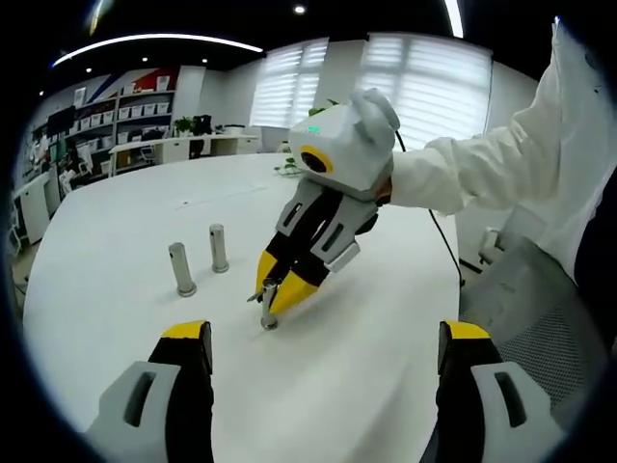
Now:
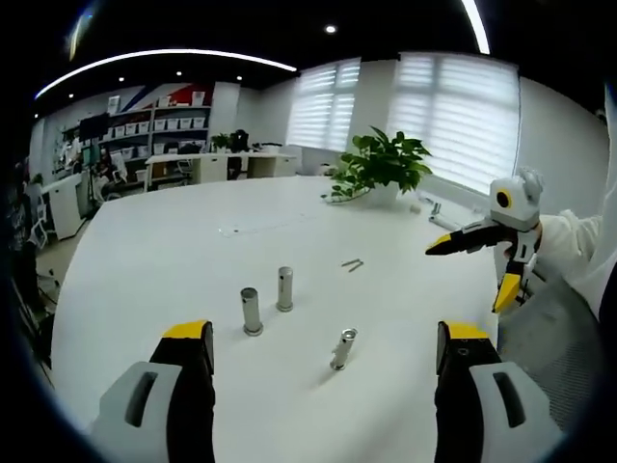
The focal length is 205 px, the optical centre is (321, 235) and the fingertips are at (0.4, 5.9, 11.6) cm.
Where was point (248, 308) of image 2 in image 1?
[177, 265]
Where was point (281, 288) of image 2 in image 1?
[213, 247]
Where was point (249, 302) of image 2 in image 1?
[176, 257]
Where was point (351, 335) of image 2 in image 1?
[270, 283]
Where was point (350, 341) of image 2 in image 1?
[271, 290]
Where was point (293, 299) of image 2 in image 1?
[229, 259]
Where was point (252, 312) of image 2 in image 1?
[181, 269]
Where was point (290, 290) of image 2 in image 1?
[223, 249]
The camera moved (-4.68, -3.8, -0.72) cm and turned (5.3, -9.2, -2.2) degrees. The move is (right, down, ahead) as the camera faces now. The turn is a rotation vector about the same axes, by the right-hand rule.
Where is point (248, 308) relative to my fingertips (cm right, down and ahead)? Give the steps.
Match in image 1: (177, 265)
Lens distortion: too large to triangulate
Depth by eye ≈ 20.8 cm
Right of the camera ≈ -8.1 cm
Down from the camera ≈ 8.2 cm
From the fingertips = (right, down, depth) - fingertips = (-8.1, 8.2, 20.8) - (0.4, 5.9, 11.6) = (-8.5, 2.3, 9.2) cm
Would the fingertips close on that exact spot? no
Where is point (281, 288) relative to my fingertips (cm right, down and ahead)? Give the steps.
Match in image 1: (213, 247)
Lens distortion: too large to triangulate
Depth by eye ≈ 26.1 cm
Right of the camera ≈ -5.3 cm
Down from the camera ≈ 7.1 cm
From the fingertips = (right, down, depth) - fingertips = (-5.3, 7.1, 26.1) - (0.4, 5.9, 11.6) = (-5.7, 1.2, 14.5) cm
Would the fingertips close on that exact spot? no
